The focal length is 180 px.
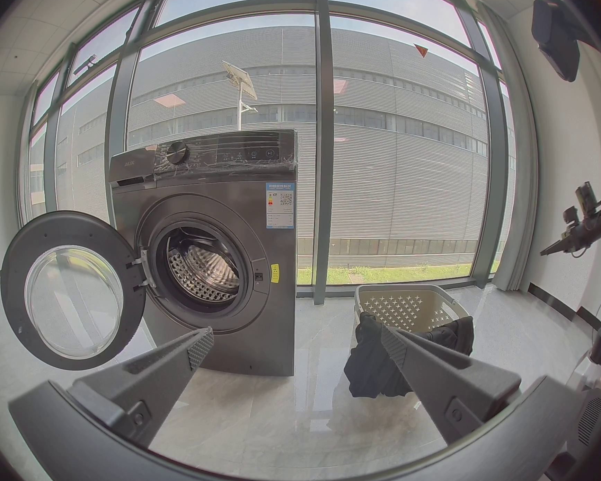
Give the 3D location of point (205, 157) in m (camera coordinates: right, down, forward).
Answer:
(-0.222, -0.197, 0.370)

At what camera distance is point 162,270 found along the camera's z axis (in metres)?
0.48

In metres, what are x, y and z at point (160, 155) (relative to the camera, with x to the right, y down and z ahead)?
(-0.363, -0.223, 0.362)

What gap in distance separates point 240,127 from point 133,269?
3.017ft

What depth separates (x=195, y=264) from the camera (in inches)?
20.76

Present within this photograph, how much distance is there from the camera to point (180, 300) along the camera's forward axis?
510 mm

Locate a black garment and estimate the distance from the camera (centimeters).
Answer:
(372,365), 39.8 centimeters

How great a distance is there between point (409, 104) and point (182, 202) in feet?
4.50

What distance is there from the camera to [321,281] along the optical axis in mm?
1054

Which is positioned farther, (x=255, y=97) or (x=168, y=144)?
(x=255, y=97)

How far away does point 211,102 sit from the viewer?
2.851 ft

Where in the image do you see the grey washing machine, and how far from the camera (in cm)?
(239, 252), 45.3 cm

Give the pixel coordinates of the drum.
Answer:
[203,267]

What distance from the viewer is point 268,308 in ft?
1.62

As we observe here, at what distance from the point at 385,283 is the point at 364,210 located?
0.58m

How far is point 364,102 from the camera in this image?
88.3cm

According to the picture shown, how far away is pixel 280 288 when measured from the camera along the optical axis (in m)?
0.48

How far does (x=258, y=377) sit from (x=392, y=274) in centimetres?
109.9

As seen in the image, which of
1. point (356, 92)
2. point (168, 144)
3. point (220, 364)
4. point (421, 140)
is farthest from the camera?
point (421, 140)

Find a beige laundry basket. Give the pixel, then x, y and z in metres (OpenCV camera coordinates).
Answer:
[405,305], at (0.437, 0.267, 0.662)

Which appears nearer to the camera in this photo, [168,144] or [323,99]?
[168,144]
